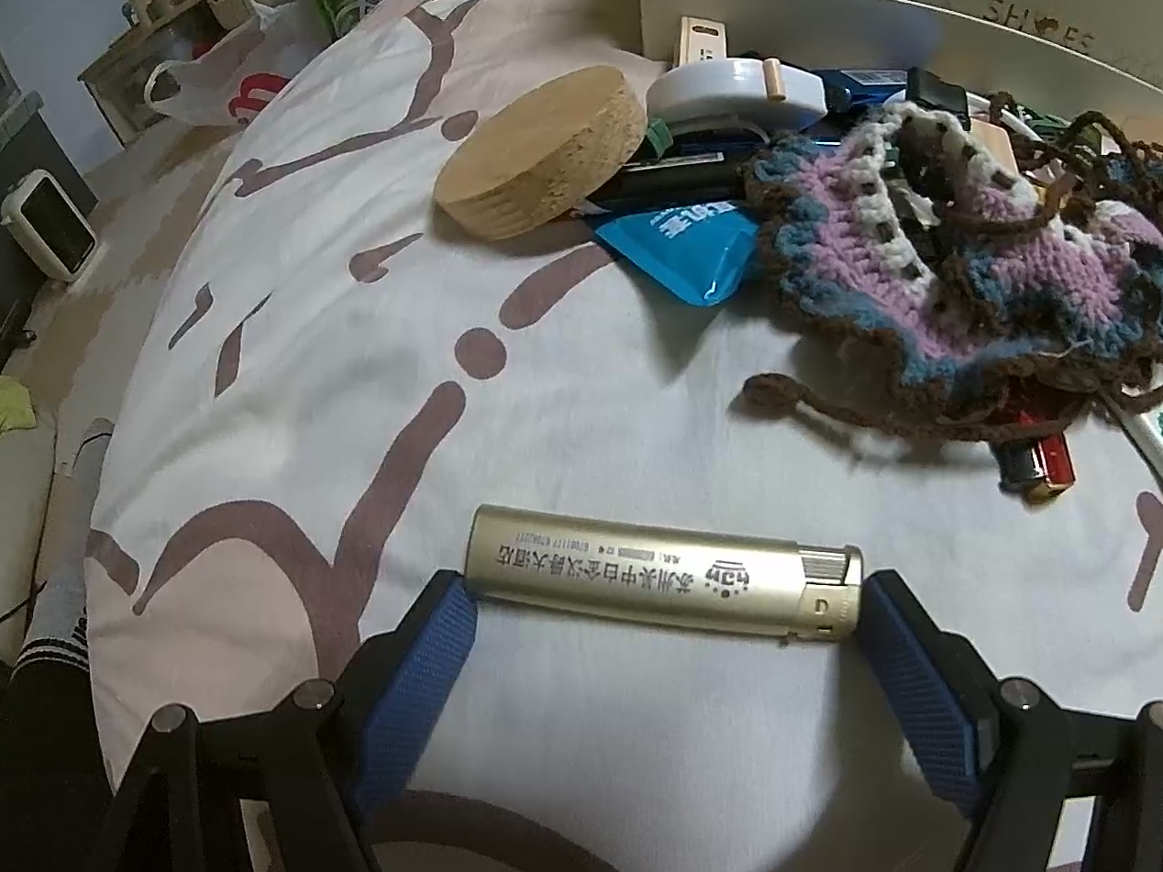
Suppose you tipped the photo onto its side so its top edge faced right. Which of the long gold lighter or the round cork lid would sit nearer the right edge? the round cork lid
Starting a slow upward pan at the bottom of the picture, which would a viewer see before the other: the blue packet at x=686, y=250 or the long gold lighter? the long gold lighter
